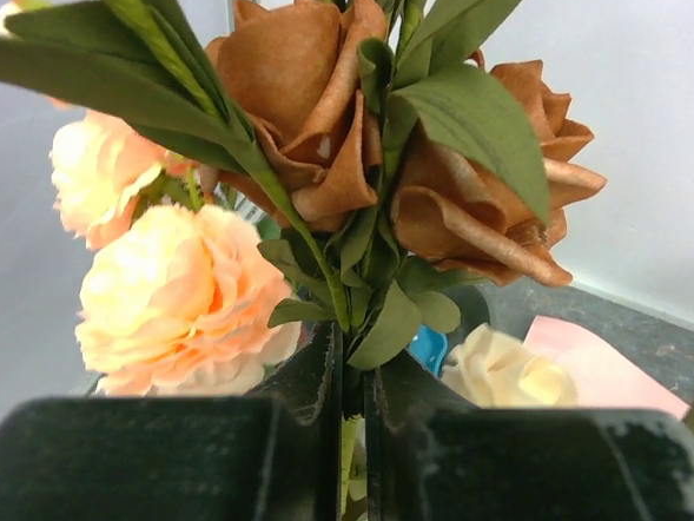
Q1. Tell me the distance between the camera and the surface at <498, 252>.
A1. 3.2 inches.

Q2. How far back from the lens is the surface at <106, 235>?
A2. 6.7 inches.

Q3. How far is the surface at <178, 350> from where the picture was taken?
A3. 5.8 inches.

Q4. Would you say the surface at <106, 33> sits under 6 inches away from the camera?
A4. Yes.

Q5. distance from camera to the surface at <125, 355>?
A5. 5.7 inches.

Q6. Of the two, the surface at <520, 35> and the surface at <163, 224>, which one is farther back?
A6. The surface at <520, 35>.

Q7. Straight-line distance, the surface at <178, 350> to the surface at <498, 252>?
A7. 4.3 inches.

